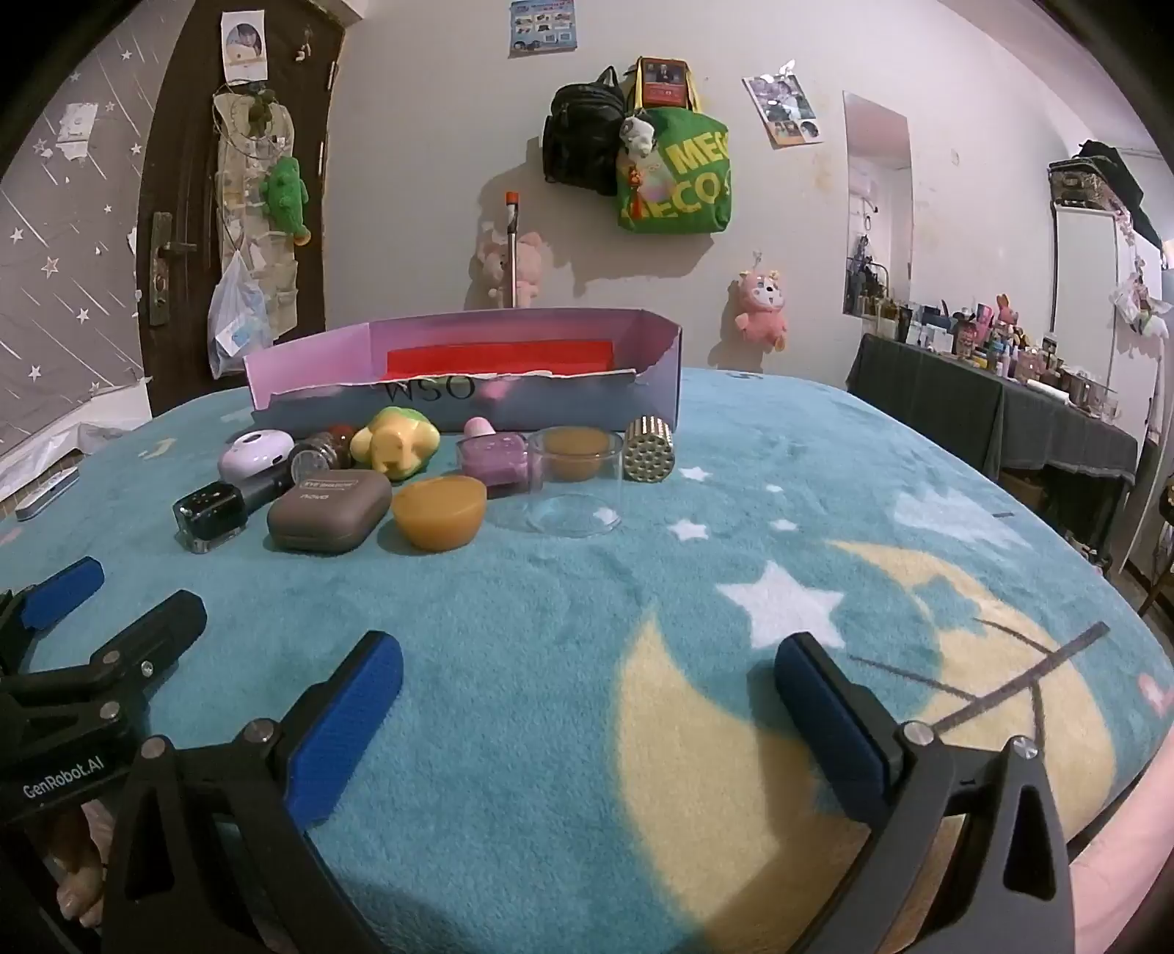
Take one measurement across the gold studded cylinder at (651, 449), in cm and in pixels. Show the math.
Physical span ≈ 2.4 cm
Edges: (624, 449), (673, 449)
Span in pixels = 673 - 624 = 49 px
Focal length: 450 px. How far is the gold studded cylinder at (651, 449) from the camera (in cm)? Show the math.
Distance from the camera = focal length × physical span / span in pixels = 450 × 2.4 / 49 = 22.0 cm
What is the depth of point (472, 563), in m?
0.155
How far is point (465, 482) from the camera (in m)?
0.176
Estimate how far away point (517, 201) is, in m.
1.037
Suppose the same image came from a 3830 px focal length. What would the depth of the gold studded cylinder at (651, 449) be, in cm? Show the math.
Distance from the camera = focal length × physical span / span in pixels = 3830 × 2.4 / 49 = 187.6 cm
